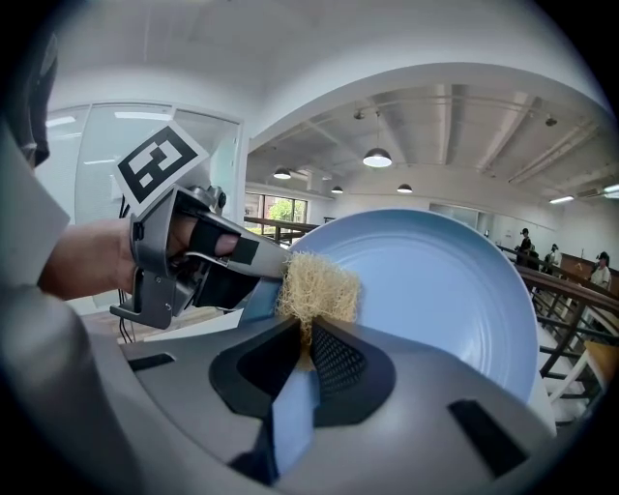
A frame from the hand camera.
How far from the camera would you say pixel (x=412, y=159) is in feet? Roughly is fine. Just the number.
14

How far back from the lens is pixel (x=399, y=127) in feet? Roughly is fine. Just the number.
9

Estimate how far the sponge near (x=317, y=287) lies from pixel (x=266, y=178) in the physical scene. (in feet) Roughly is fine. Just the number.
19

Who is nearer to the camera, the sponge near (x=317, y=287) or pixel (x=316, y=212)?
sponge near (x=317, y=287)

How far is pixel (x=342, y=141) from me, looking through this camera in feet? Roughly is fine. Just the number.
13

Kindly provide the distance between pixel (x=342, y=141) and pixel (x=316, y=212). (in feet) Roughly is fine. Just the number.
13

